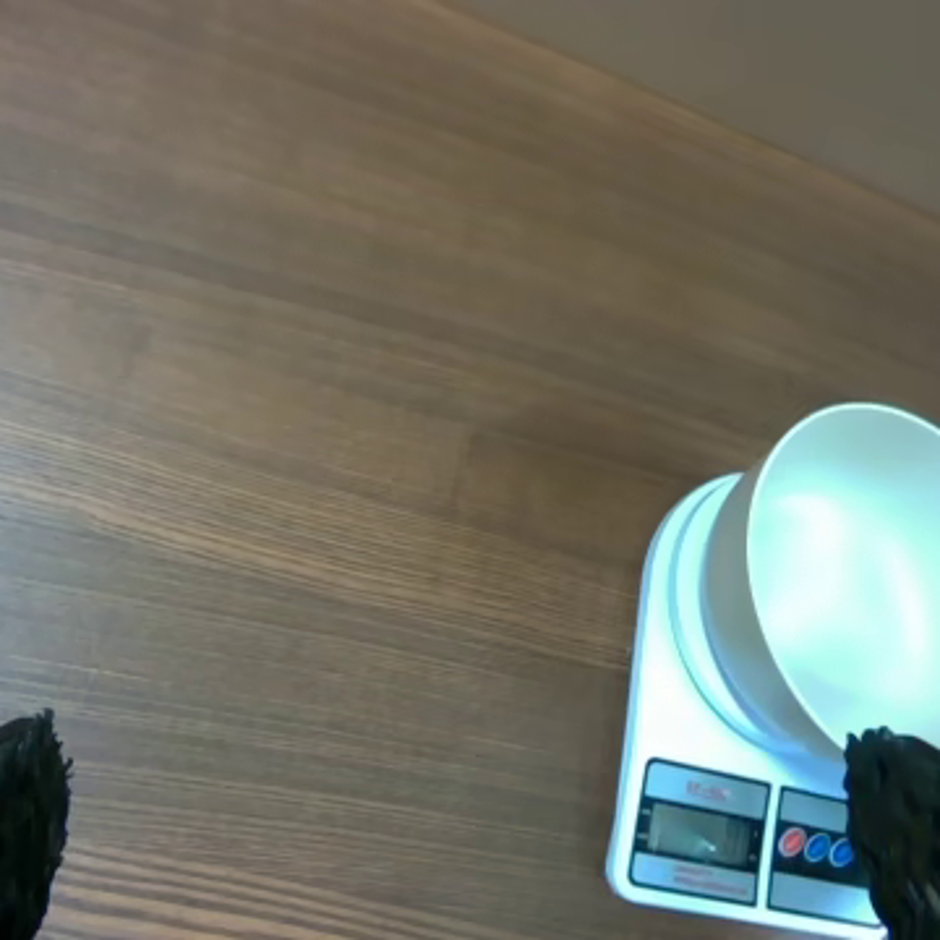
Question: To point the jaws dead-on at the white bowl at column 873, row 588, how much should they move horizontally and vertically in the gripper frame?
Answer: 20.3 cm to the right and 17.1 cm down

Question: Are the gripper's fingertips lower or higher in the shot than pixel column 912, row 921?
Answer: higher

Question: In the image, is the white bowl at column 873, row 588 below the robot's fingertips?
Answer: no

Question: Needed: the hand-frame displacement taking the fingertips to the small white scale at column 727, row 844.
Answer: 11.6 cm to the right, 25.2 cm down and 20.2 cm forward

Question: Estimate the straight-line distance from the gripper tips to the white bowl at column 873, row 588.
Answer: 39.4 cm

